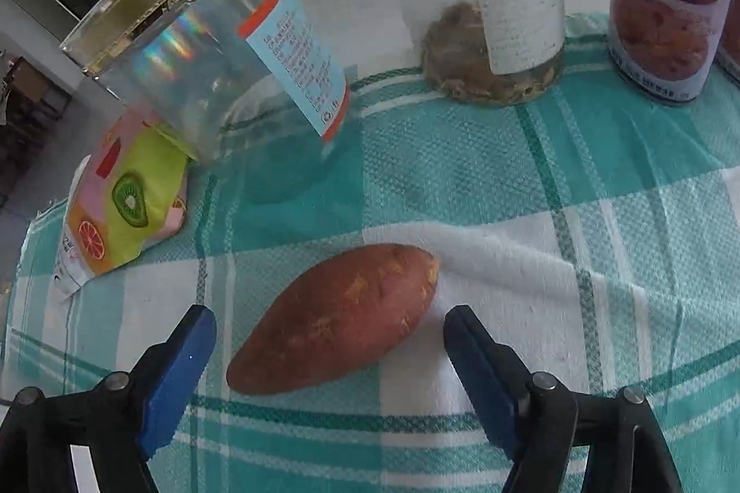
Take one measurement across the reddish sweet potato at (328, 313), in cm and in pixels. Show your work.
Actual span ≈ 3.7 cm
Edge pixels: (309, 269), (354, 370)
Apparent span = sqrt((354 - 309)^2 + (370 - 269)^2) = 111 px
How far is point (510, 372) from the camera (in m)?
0.068
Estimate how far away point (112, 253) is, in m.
0.189
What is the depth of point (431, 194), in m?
0.140
